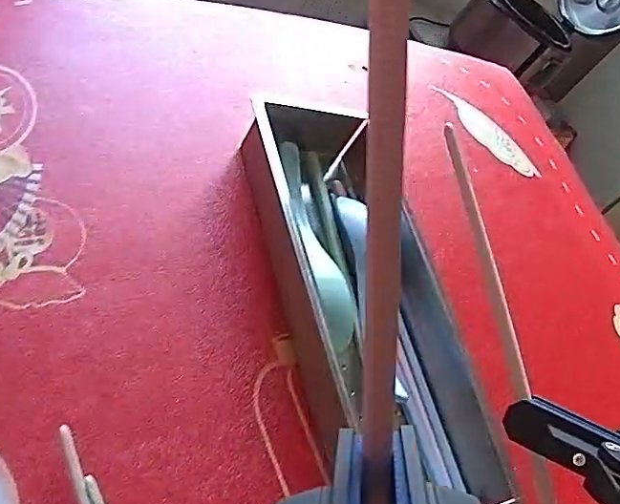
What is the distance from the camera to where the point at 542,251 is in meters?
0.511

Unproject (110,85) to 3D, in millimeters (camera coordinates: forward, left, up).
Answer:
(382, 139, 117)

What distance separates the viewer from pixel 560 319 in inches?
18.43

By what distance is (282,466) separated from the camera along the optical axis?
0.286 m

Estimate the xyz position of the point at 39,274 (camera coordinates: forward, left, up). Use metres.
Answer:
(0.285, 0.141, -0.009)

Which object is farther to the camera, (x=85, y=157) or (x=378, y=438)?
(x=85, y=157)

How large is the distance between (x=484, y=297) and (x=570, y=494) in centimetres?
16.4

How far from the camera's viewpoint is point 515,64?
1283 mm

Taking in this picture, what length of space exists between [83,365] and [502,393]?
275 mm

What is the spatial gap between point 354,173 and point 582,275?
0.258 metres

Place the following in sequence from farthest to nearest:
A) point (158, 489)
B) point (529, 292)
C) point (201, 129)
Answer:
1. point (529, 292)
2. point (201, 129)
3. point (158, 489)

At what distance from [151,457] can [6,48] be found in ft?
0.965

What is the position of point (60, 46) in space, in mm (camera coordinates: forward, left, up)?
(382, 182, 150)

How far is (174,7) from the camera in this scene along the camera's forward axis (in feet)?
1.524

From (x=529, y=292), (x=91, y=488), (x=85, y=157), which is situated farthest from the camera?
(x=529, y=292)

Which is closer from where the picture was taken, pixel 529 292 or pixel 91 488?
pixel 91 488

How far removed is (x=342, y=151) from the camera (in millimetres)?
437

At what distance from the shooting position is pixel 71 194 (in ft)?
1.055

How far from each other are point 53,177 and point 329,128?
19.3 cm

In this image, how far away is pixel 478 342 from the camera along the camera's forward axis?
0.405 metres

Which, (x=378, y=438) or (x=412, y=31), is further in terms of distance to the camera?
(x=412, y=31)

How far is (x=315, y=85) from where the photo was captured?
0.489m

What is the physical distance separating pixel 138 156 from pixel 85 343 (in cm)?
13.3
